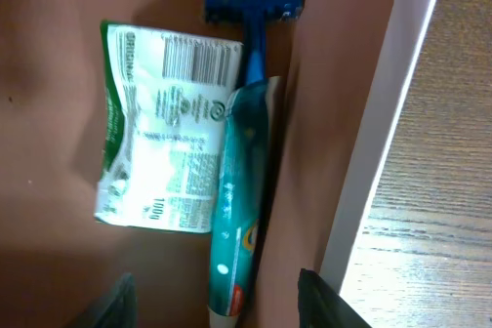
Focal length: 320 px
To retreat from the box located at x=1, y=121, should a gripper at the image's centre head left or right in the picture? right
Which border of the image, right or left, is farther from the green-and-white Dettol soap pack? right
